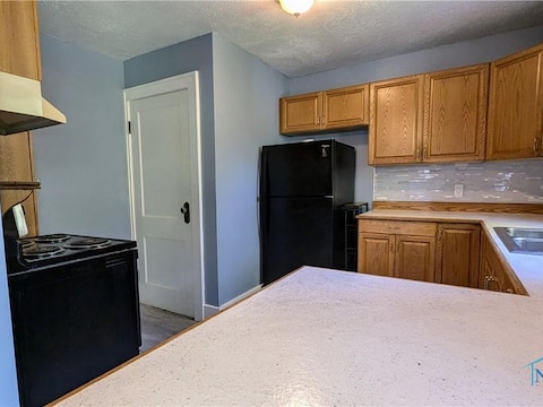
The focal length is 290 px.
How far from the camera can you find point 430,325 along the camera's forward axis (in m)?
0.62

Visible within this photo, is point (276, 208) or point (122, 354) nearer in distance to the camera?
point (122, 354)

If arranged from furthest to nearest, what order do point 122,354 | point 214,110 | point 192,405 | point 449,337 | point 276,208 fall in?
point 276,208, point 214,110, point 122,354, point 449,337, point 192,405

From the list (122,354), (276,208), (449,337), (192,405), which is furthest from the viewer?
(276,208)

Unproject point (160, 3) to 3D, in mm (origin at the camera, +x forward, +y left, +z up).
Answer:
(1960, 722, 1306)

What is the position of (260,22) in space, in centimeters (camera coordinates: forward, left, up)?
(216, 7, 134)

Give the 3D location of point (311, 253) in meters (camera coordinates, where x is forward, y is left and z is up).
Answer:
(2.70, -0.38, -0.47)

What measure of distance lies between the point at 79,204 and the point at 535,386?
2.96 m

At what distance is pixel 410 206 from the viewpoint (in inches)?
110

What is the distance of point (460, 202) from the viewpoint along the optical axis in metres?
2.59

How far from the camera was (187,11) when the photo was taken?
80.4 inches

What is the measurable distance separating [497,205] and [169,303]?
3102 mm

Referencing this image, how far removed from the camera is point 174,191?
2.69 m

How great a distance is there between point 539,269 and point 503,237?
2.01ft

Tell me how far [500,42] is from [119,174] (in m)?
3.56

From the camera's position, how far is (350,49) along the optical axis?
2.59 m

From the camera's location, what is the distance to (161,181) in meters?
2.77

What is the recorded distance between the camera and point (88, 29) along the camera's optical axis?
7.53ft

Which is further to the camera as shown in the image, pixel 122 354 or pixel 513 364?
pixel 122 354

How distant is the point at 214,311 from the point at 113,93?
7.22ft

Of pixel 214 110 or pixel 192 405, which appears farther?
pixel 214 110

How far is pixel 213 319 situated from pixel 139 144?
2.56 m

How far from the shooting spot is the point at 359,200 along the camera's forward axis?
121 inches
